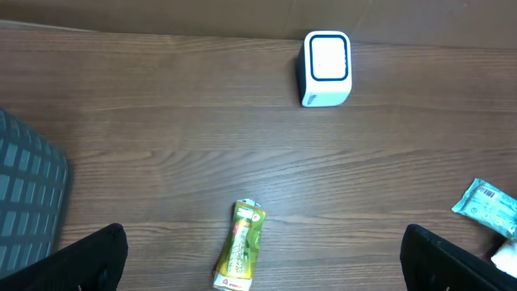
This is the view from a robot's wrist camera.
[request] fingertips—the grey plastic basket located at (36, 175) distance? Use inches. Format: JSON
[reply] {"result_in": 14.6}
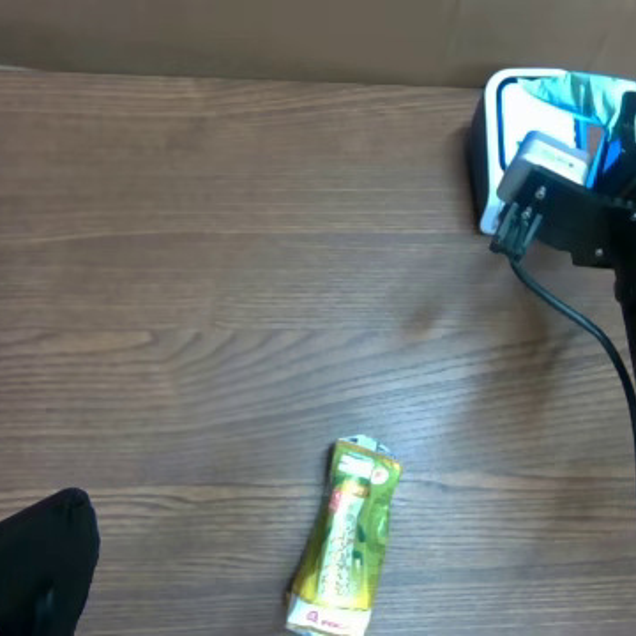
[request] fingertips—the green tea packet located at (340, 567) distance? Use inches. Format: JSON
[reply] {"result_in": 12.8}
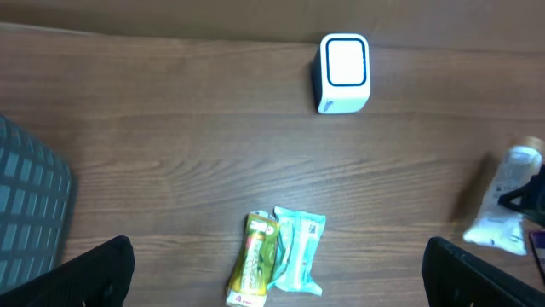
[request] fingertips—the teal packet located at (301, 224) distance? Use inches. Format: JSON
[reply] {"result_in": 14.3}
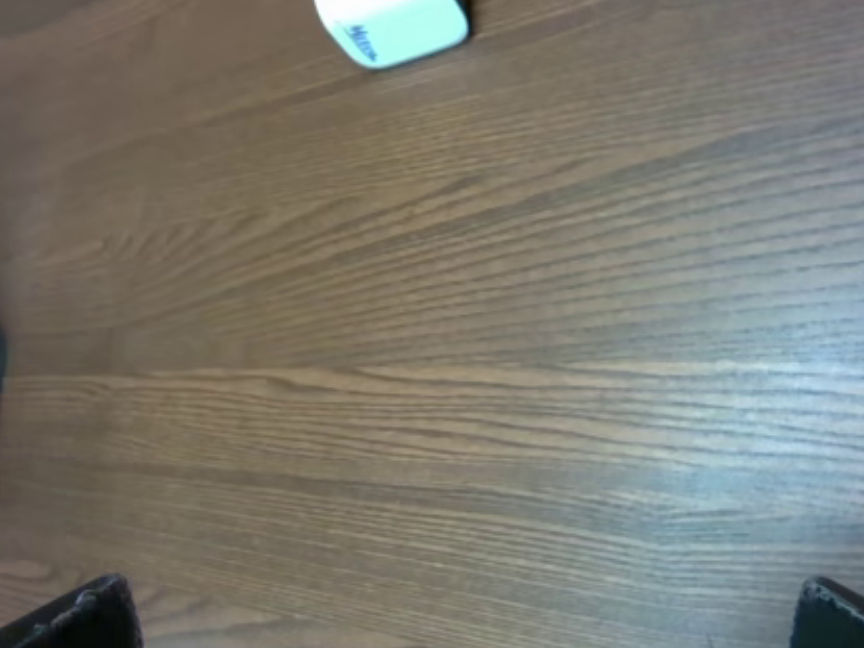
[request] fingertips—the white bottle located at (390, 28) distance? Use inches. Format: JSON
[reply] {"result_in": 16.5}
